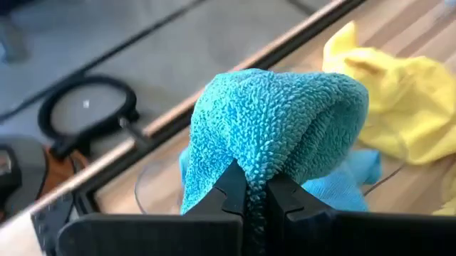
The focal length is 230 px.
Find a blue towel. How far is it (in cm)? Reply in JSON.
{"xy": [279, 121], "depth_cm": 8.6}
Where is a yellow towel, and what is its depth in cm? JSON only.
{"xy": [409, 129], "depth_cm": 33.2}
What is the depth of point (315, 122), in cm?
10.1
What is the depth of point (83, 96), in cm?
153.6
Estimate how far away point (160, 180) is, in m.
0.350
